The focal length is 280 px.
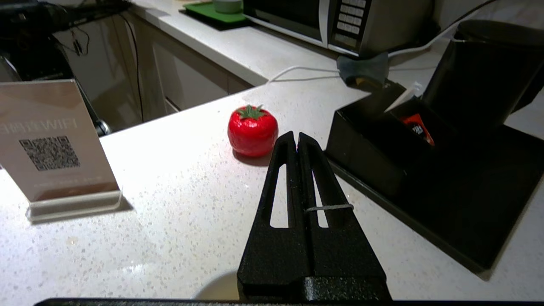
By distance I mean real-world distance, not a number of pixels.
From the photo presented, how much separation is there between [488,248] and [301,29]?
2.210ft

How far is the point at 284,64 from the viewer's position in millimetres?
712

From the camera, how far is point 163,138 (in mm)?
453

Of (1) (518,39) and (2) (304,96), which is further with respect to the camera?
(2) (304,96)

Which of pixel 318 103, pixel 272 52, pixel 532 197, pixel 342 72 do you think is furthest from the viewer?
pixel 272 52

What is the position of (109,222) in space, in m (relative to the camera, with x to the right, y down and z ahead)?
(-0.193, 0.077, 0.325)

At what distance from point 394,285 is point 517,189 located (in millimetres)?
277

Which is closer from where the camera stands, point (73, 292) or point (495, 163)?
point (73, 292)

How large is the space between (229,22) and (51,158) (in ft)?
2.474

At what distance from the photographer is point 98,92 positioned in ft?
4.720

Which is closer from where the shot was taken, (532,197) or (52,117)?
(52,117)

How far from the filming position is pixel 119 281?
10.77 inches

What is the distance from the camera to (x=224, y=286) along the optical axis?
0.620 ft

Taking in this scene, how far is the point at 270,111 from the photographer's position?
0.538 m

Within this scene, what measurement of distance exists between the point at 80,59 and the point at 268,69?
1080 mm

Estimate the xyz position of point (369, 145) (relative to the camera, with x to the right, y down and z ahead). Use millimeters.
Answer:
(121, -14, 349)

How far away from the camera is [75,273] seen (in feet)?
0.909

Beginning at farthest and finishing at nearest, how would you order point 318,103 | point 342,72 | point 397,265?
point 342,72
point 318,103
point 397,265

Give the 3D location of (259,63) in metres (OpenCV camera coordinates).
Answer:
(-0.033, -0.238, 0.710)

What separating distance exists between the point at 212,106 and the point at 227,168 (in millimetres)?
181

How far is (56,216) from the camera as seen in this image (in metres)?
0.325

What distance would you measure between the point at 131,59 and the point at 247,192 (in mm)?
1354

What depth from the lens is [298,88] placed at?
2.024 ft
